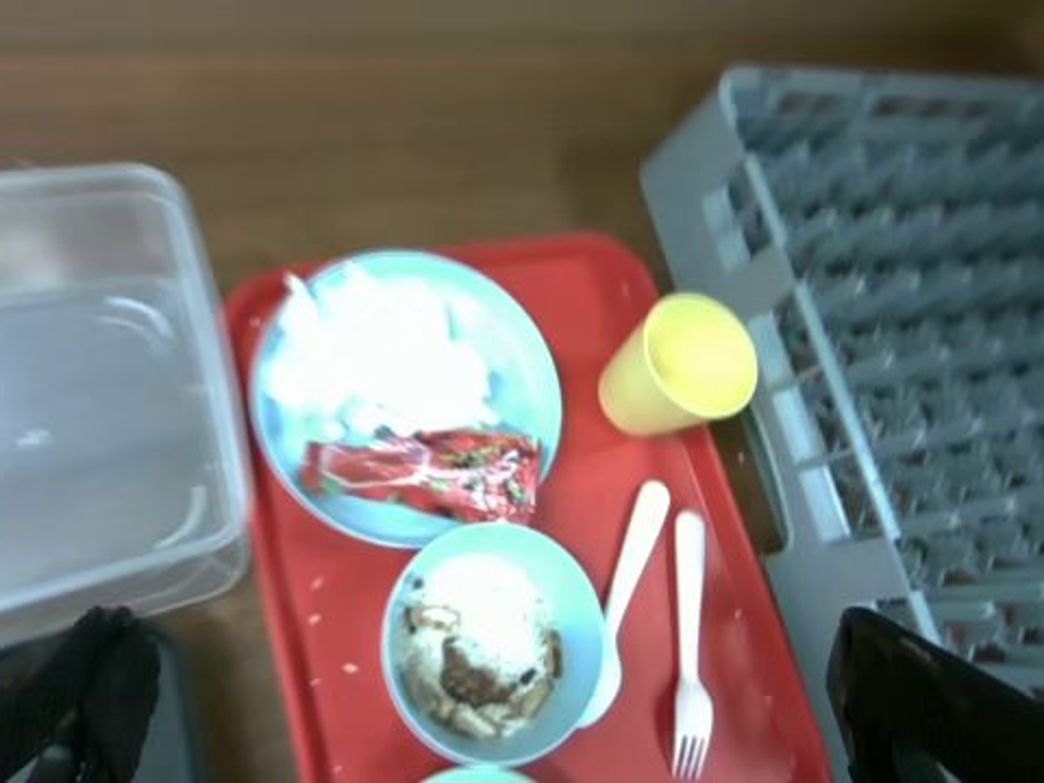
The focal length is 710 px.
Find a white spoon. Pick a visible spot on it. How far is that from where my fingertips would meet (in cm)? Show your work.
Where the fingertips would meet: at (487, 643), depth ≈ 9.5 cm
White spoon: at (653, 499), depth ≈ 45.8 cm
Forward = object depth - fingertip depth = 45.8 - 9.5 = 36.3 cm
Right of the fingertips ≈ 10.4 cm
Down from the fingertips ≈ 3.5 cm
Straight-line distance = √(forward² + right² + down²) = √(36.3² + 10.4² + 3.5²) = 37.9 cm
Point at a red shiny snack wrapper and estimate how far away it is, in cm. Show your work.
Location: (460, 475)
Edge pixels: (301, 470), (538, 478)
Size in pixels = √((538 - 301)² + (478 - 470)²) = 237 px
Real size ≈ 13.5 cm
Depth = focal length · real size / size in pixels = 710 · 13.5 / 237 = 40.4 cm
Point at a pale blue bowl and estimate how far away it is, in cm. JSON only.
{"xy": [514, 542], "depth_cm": 39.2}
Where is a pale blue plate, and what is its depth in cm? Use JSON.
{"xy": [494, 322], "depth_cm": 46.6}
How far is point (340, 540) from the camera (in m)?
0.398
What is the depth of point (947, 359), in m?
0.543
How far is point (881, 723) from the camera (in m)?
0.083
